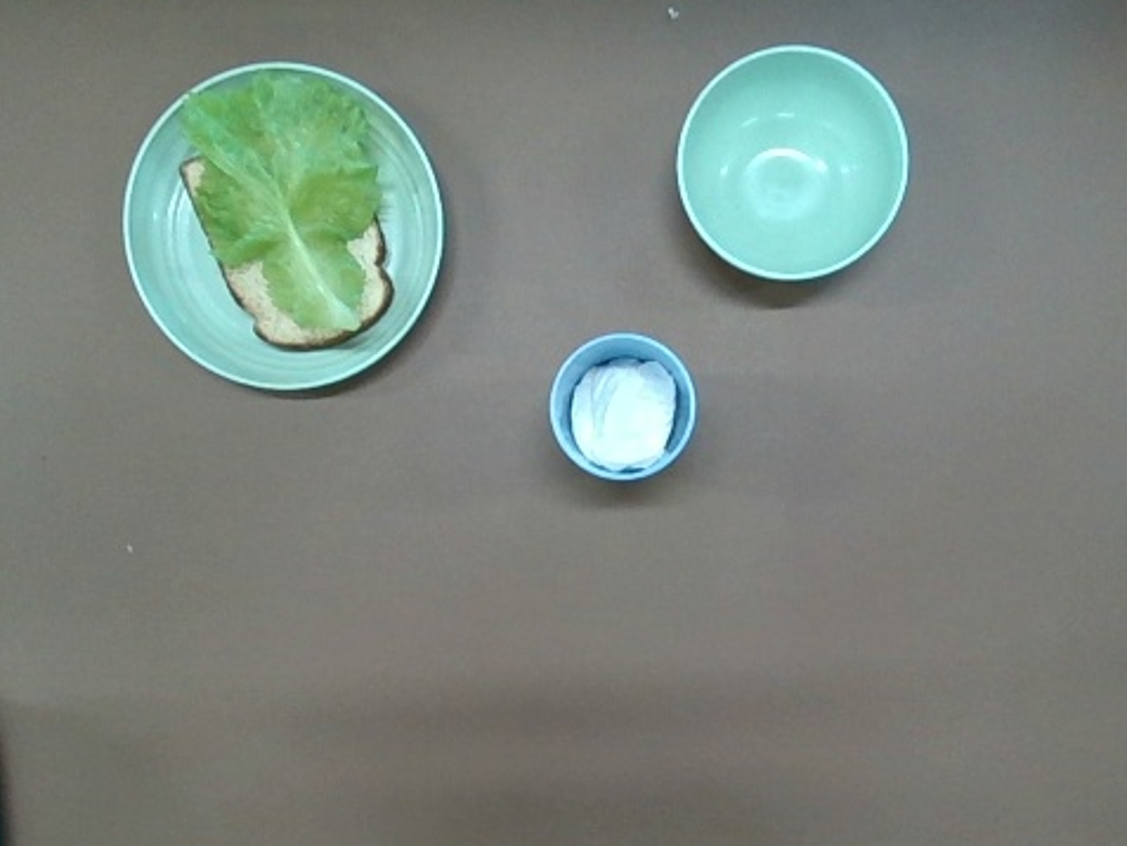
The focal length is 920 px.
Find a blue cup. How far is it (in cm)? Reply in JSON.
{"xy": [617, 346], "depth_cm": 53.7}
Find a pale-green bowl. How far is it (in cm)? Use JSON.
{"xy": [790, 142], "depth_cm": 57.0}
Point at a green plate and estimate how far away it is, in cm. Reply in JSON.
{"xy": [176, 275], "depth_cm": 57.9}
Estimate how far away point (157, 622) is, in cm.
61.0
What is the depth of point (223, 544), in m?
0.61
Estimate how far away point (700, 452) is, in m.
0.60
